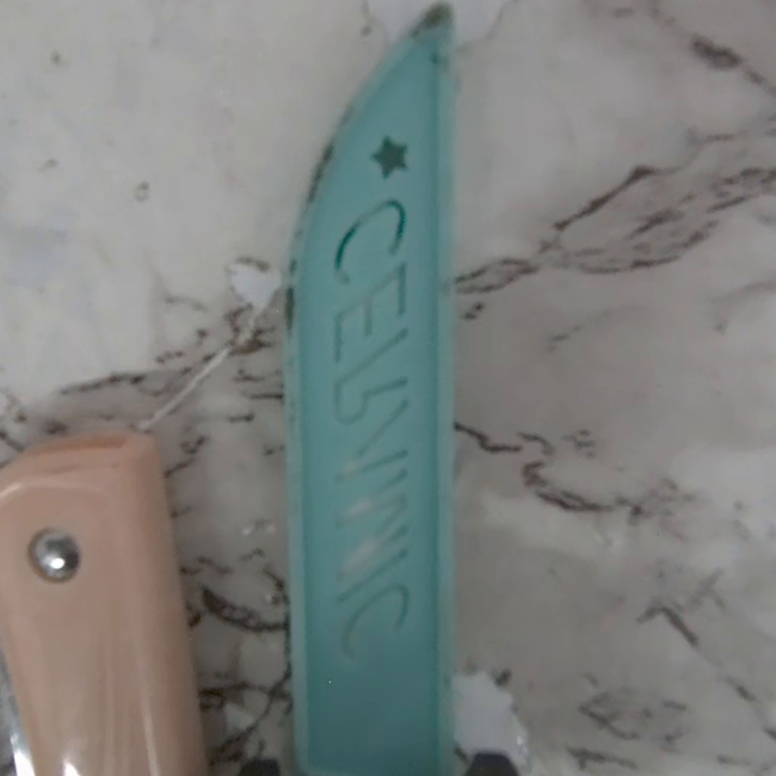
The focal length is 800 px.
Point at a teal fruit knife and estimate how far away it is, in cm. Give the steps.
Pixel: (368, 308)
Edge pixels: (291, 540), (451, 540)
Span in the image = 451 − 291 = 160 px
Actual span ≈ 1.8 cm
Distance = focal length × actual span / span in the image = 800 × 1.8 / 160 = 9.0 cm
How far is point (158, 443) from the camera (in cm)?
9.6
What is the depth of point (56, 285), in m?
0.094
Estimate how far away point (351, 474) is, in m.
0.088
